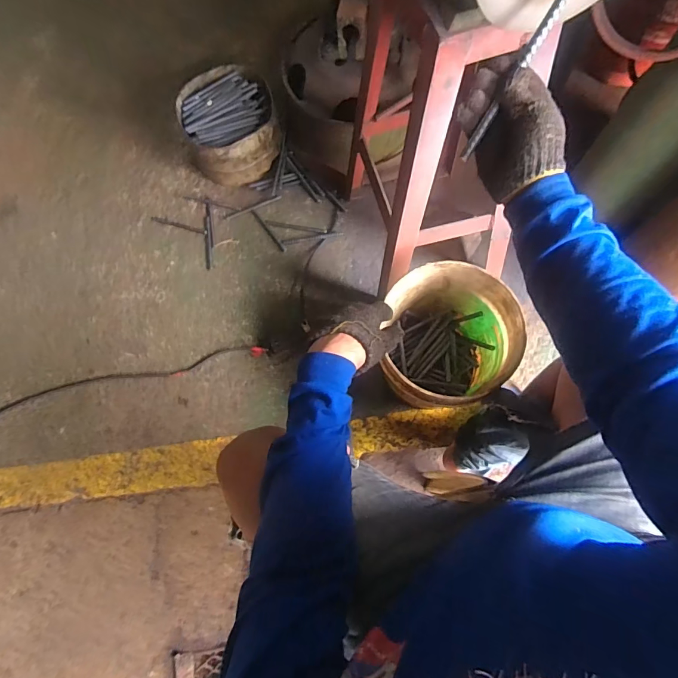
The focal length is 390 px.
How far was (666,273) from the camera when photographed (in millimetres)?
874

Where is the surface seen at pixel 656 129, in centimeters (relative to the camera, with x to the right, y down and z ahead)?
(62.8, -41.5, 77.6)

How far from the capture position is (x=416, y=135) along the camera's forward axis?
651 mm

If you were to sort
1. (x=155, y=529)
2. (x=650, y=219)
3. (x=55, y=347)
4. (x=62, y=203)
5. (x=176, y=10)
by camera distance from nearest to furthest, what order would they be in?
(x=650, y=219), (x=155, y=529), (x=55, y=347), (x=62, y=203), (x=176, y=10)

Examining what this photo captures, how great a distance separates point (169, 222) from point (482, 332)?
3.282ft

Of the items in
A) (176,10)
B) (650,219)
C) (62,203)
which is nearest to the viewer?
(650,219)

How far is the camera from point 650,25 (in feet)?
3.357

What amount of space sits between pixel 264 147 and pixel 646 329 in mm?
1130

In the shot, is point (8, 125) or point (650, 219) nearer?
point (650, 219)

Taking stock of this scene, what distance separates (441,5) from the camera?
0.524 m

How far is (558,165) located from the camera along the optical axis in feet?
1.388

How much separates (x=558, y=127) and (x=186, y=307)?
1028 mm

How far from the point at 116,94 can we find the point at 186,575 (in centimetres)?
155.8

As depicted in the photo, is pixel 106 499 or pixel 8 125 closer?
pixel 106 499

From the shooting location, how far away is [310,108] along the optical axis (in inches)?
44.63

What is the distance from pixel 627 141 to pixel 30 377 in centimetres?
166.8

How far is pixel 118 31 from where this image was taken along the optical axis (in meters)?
1.451

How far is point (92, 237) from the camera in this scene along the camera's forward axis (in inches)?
48.68

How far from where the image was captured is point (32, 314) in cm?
120.1

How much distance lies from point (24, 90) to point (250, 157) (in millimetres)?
972

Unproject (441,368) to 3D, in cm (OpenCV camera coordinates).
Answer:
(25.7, 7.4, 98.3)

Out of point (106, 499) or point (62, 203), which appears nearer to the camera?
point (106, 499)

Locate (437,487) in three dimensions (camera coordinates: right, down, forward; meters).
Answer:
(0.265, 0.399, 1.051)
